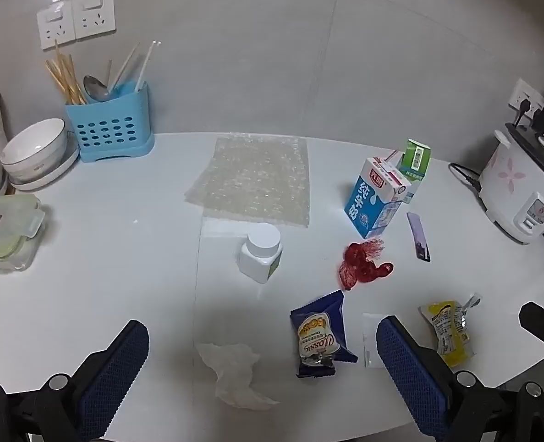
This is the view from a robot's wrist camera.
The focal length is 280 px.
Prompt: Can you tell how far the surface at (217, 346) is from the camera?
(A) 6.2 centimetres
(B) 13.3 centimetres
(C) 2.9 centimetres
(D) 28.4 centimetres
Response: D

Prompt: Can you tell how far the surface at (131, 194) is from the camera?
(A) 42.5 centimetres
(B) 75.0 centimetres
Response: A

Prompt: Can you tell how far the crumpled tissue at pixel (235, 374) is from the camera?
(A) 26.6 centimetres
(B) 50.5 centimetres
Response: A

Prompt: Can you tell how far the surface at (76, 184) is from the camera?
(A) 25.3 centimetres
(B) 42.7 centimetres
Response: B

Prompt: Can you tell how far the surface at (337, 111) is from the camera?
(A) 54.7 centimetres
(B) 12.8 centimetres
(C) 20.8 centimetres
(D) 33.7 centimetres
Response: A

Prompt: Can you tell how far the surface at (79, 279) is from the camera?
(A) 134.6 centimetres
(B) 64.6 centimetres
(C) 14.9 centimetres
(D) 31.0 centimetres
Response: D

